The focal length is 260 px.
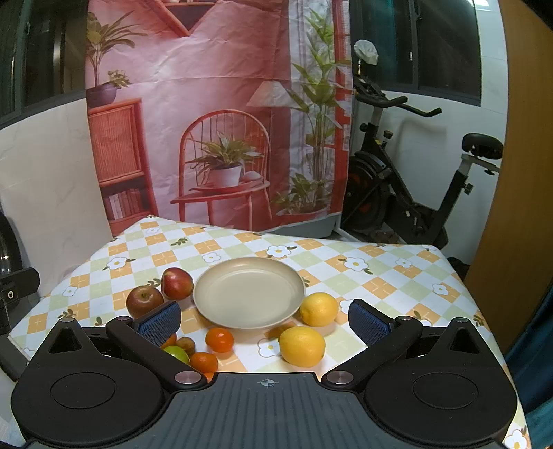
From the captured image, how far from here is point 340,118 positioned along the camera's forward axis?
1225mm

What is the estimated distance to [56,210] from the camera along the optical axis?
3.271ft

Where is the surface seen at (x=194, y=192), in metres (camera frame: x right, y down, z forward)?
(-0.297, -0.207, 1.050)

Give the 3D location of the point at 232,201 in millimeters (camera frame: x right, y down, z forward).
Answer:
(-145, -182, 1157)

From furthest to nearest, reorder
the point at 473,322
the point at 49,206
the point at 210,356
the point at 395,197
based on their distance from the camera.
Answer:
1. the point at 395,197
2. the point at 49,206
3. the point at 473,322
4. the point at 210,356

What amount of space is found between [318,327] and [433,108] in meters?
1.440

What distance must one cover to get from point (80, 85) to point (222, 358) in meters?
1.421

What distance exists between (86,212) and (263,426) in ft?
4.585

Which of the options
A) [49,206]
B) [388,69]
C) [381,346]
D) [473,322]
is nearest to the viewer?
[381,346]

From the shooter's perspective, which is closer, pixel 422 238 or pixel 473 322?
pixel 473 322

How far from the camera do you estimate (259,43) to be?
2.823ft

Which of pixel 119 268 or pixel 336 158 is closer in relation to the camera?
pixel 119 268

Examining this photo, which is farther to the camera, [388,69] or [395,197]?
[388,69]

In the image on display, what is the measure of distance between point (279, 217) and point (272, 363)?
1.030m

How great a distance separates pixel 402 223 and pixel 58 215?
183.2 cm

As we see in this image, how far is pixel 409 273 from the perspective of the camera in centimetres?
51.3

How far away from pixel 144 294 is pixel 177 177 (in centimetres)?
70.4

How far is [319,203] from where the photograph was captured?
141.1cm

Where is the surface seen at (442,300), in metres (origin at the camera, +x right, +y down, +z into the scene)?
(0.362, 0.119, 0.423)

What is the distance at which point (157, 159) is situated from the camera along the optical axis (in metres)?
0.906

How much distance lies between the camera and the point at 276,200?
4.169 feet

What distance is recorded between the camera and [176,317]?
0.126m

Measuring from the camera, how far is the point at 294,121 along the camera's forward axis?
1.118m
